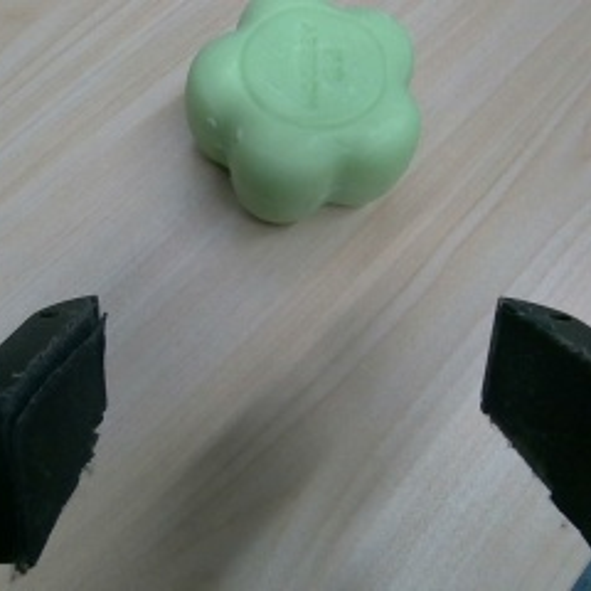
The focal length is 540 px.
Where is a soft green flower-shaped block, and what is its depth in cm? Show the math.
Pixel: (301, 104)
Edges: (190, 120), (411, 96)
Apparent size = sqrt((411 - 190)^2 + (120 - 96)^2) = 222 px
True size ≈ 5.9 cm
Distance = focal length * true size / apparent size = 540 * 5.9 / 222 = 14.4 cm
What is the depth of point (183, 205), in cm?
16.4
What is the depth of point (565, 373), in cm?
7.8
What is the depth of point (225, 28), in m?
0.18
